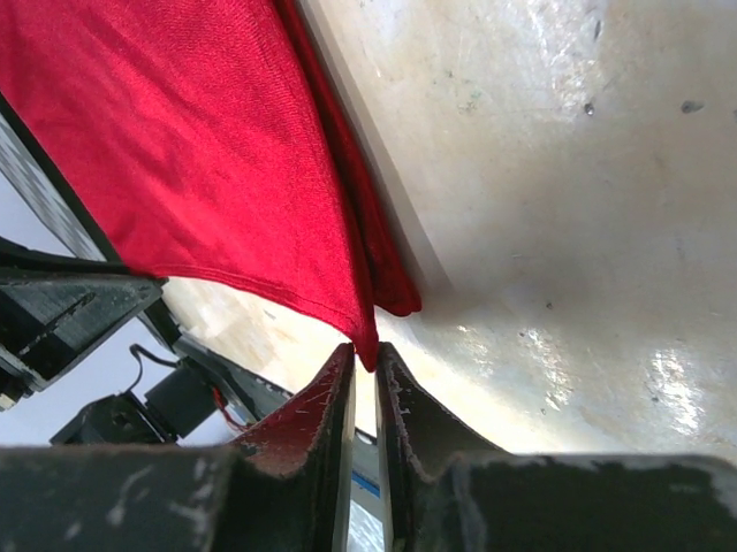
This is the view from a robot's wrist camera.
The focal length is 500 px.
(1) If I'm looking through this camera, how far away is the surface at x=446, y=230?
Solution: ~11 centimeters.
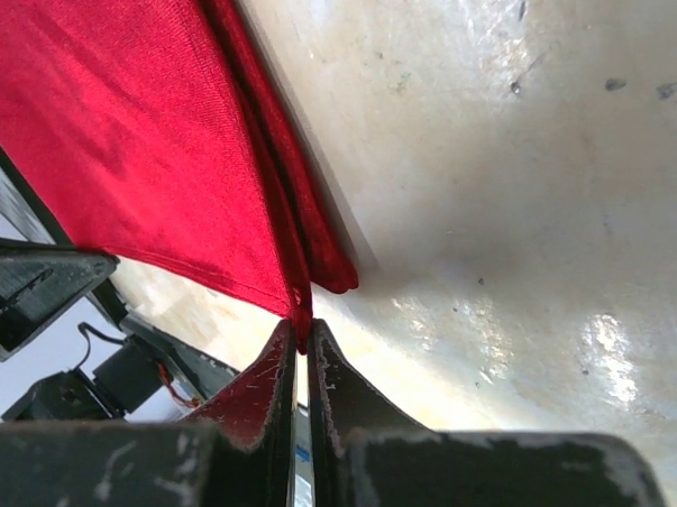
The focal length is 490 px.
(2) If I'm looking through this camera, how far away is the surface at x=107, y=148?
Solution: ~20 centimeters.
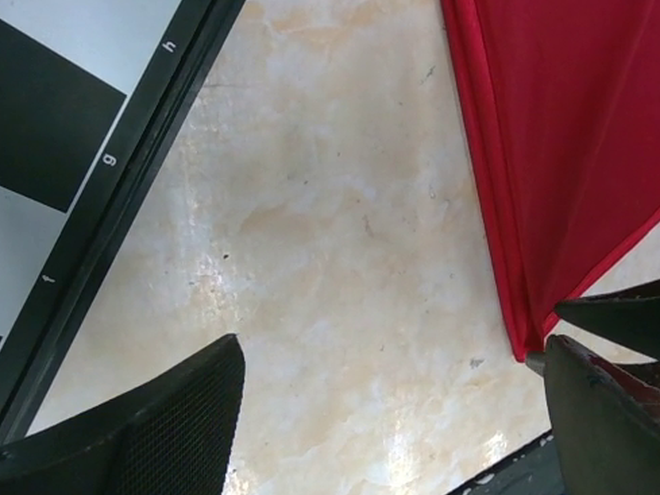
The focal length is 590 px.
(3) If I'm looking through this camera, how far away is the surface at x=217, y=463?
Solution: ~13 centimeters.
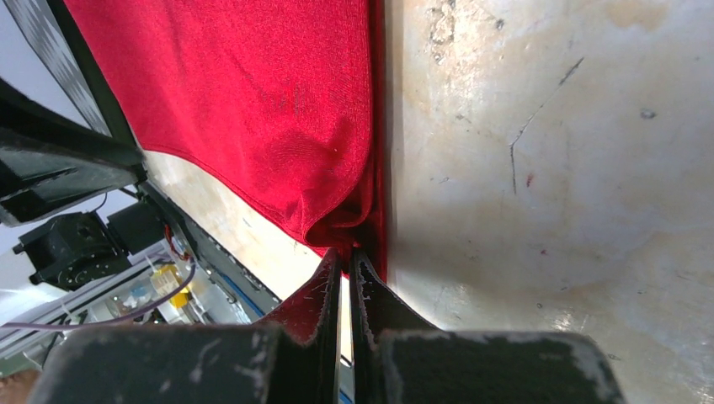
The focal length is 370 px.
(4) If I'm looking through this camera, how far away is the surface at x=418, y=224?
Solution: ~11 centimeters.
